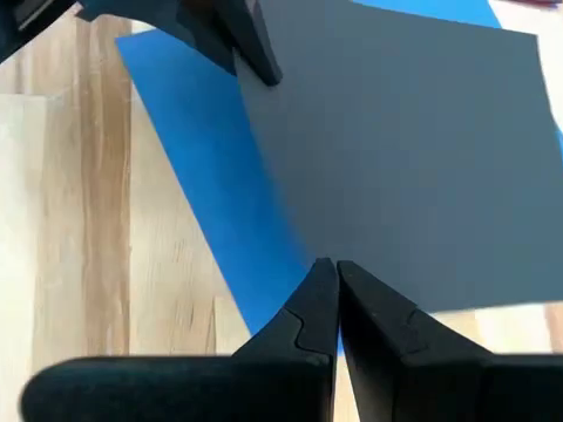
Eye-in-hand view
is the spot at (239, 303) more distant from the lens than the spot at (458, 354)
yes

Tell me the distance from the viewpoint to the spot at (32, 301).
about 197mm

what is distance of the spot at (181, 223) to the camera
about 223mm

Of the spot at (164, 341) and the spot at (535, 307), which sits deeper in the scene?
the spot at (535, 307)

In this picture, how far from the camera is the spot at (231, 226)?
about 228mm

